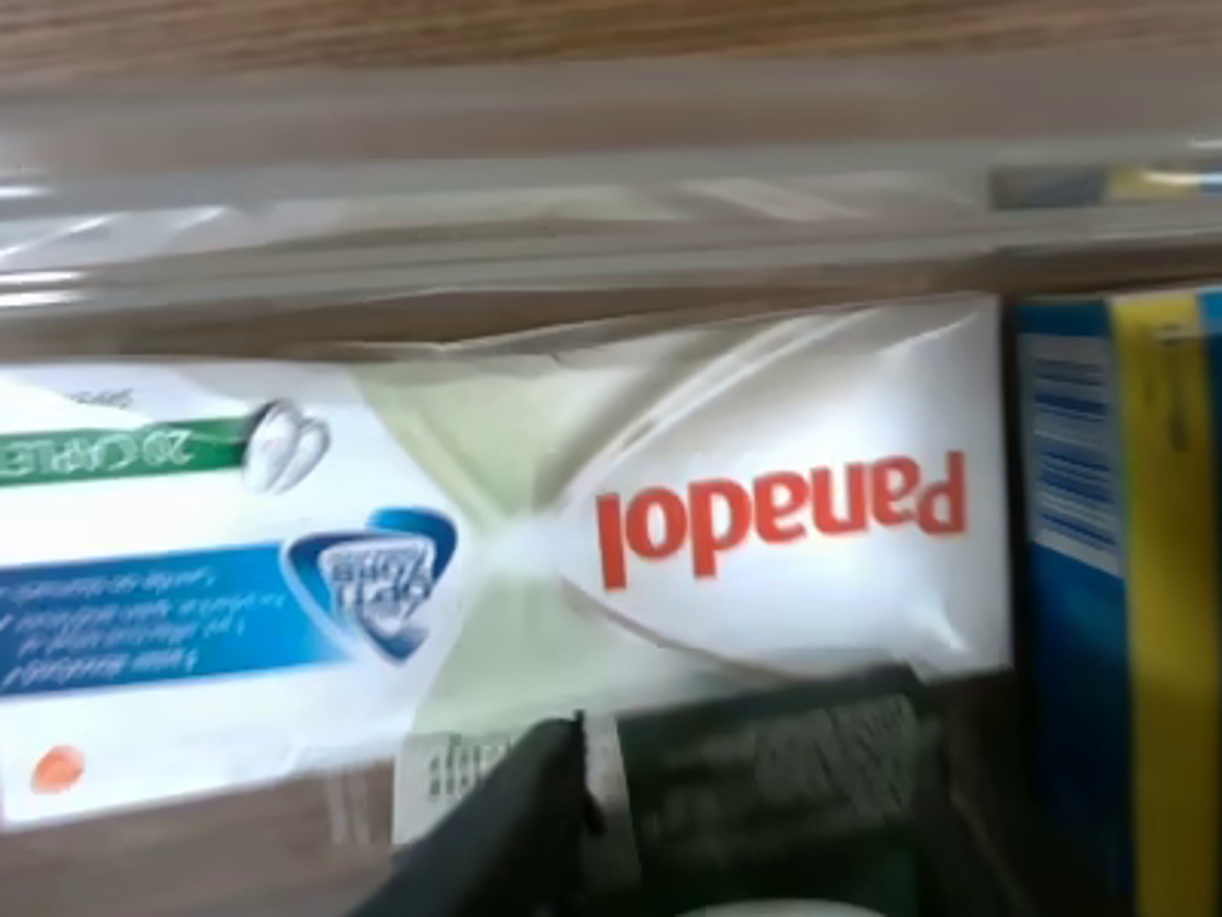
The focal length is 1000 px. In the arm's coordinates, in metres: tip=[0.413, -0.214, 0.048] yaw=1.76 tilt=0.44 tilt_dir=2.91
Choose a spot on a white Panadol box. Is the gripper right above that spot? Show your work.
White Panadol box: pixel (288, 551)
Where the gripper would land: (716, 707)
Error right in the image ≈ -0.051 m
Error up in the image ≈ 0.015 m
Image right, in the arm's axes = (cos(yaw), sin(yaw)) = (cos(1.76), sin(1.76)) = (-0.188, 0.982)
Image up, in the arm's axes = (-sin(yaw), cos(yaw)) = (-0.982, -0.188)
Move = error right × image right + error up × image up = -0.051 × (-0.188, 0.982) + 0.015 × (-0.982, -0.188) = (-0.005, -0.053) m
New position = tip + move = (0.413, -0.214) + (-0.005, -0.053) = (0.408, -0.267) m
Length of the move = √((-0.005)² + (-0.053)²) = 0.053 m
Lined up (within 0.02 m)? 0.053 ≥ 0.02, so no
